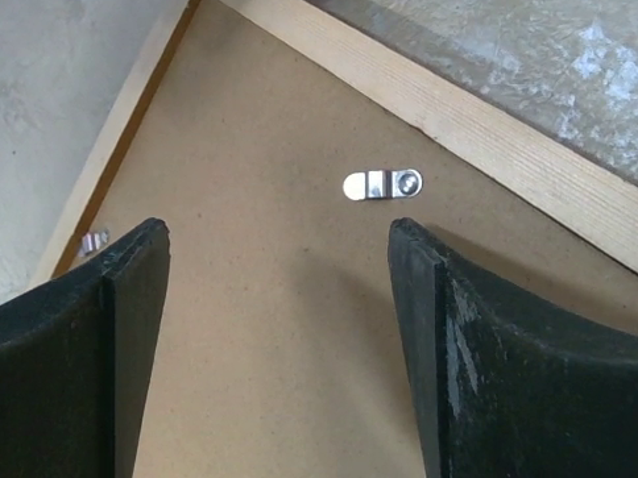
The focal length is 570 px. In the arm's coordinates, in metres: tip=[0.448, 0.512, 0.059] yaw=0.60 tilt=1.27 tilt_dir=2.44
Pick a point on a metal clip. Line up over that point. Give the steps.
Metal clip: pixel (369, 185)
Where the gripper would land: (335, 241)
Error right in the image ≈ 0.015 m
Error up in the image ≈ 0.014 m
Image right, in the arm's axes = (cos(yaw), sin(yaw)) = (cos(0.60), sin(0.60)) = (0.825, 0.565)
Image up, in the arm's axes = (-sin(yaw), cos(yaw)) = (-0.565, 0.825)
Move = error right · image right + error up · image up = 0.015 · (0.825, 0.565) + 0.014 · (-0.565, 0.825) = (0.004, 0.020) m
Target = tip + move = (0.448, 0.512) + (0.004, 0.020) = (0.452, 0.532) m
Distance to move = √(0.004² + 0.020²) = 0.02040 m
Lined up before the move (within 0.02 m)? 0.02040 ≥ 0.02, so no
